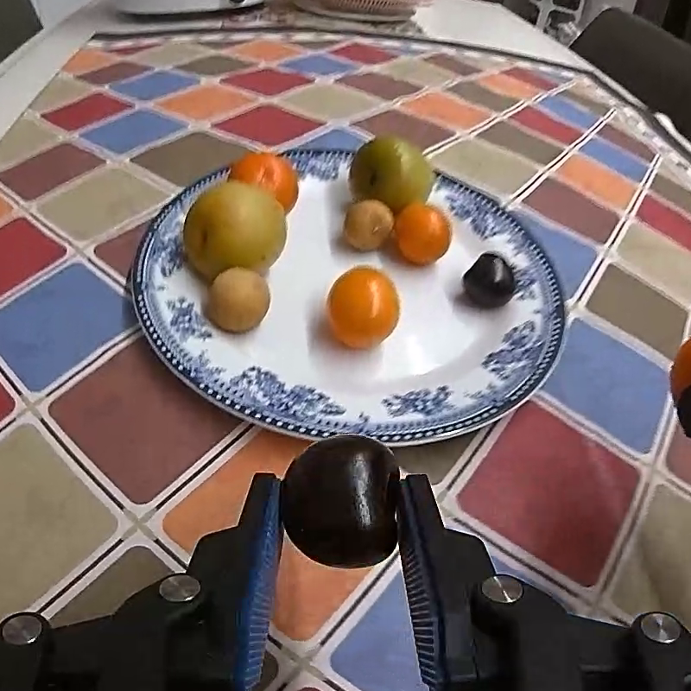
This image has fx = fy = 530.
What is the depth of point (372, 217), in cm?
26.8
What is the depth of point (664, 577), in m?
0.174
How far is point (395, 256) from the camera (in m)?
0.281
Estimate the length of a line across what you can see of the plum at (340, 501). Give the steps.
Actual size ≈ 3.0 cm
Endpoints: (340, 436), (340, 568)
Size in the image = 568 − 436 = 132 px
